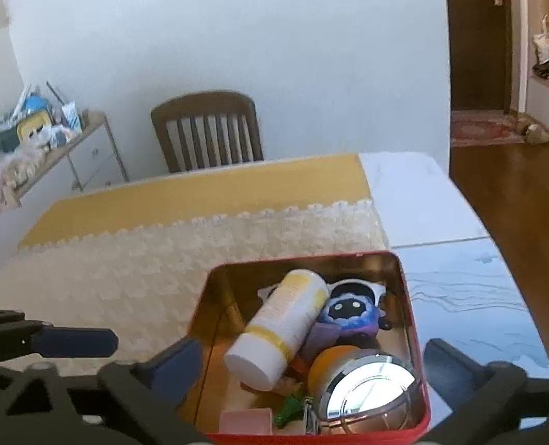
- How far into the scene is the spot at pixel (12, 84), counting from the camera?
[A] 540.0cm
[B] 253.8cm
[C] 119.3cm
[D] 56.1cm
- C
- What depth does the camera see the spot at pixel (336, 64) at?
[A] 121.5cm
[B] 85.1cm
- A
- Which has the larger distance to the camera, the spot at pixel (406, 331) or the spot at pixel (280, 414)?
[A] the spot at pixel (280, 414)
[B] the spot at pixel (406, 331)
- B
